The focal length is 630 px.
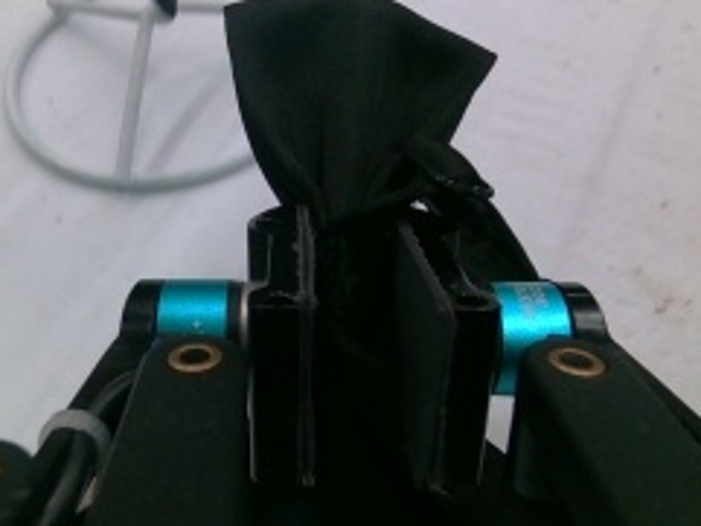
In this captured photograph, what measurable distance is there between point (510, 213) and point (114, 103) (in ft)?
0.528

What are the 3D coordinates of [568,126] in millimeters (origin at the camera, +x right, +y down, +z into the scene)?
(82, -52, 247)

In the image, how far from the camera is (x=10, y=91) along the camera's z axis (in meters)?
0.246

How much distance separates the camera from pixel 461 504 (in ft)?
0.276

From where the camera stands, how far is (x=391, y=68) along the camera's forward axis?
0.092m

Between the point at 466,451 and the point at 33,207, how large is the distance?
0.195m

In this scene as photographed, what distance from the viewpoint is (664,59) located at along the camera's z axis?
0.267 metres

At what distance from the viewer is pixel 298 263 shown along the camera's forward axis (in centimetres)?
8.2

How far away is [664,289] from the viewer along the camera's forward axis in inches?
8.35

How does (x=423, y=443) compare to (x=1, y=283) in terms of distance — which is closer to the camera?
(x=423, y=443)

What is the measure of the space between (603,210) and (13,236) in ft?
0.683

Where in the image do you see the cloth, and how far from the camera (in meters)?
(353, 111), 0.090 meters

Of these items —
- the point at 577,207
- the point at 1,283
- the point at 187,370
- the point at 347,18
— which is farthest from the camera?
the point at 577,207

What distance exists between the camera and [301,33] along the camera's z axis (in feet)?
0.291

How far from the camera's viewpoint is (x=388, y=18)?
0.091 m

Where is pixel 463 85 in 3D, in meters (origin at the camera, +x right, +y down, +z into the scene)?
(0.017, -0.027, 0.098)

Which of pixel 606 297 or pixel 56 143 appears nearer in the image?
pixel 606 297

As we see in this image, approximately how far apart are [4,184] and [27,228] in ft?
0.081
